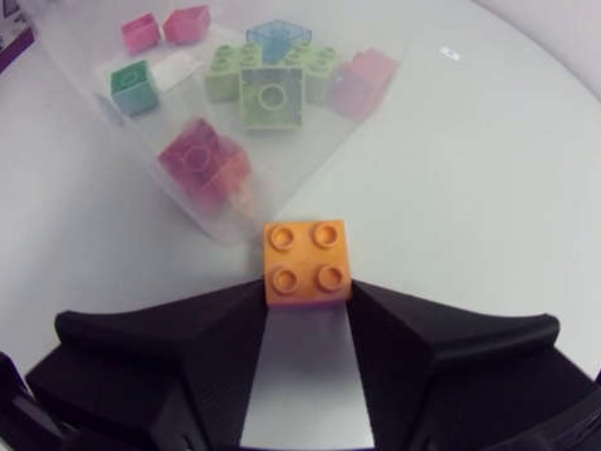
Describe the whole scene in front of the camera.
A black gripper is around an orange toy brick with four studs on top, above a white surface. Beyond it is a translucent container with pink, red, green and blue toy bricks in it. A small white label or tag lies on the surface farther back.
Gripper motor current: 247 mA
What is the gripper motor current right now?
The gripper motor current is 247 mA.
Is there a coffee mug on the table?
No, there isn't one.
Between the point at (x=362, y=10) and the point at (x=165, y=274), what's closest to the camera?
The point at (x=165, y=274)
What distance separates the orange duplo brick at (x=306, y=261) from the camera? I need it in millimeters. No need to be exact.
Approx. 98 mm
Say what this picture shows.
A black two-fingered gripper holds an orange toy brick near a translucent container of colourful bricks on a white surface.
Tell me the distance from the viewpoint to the point at (x=98, y=49). I need it in millimeters. No need to be exact.
Approx. 201 mm
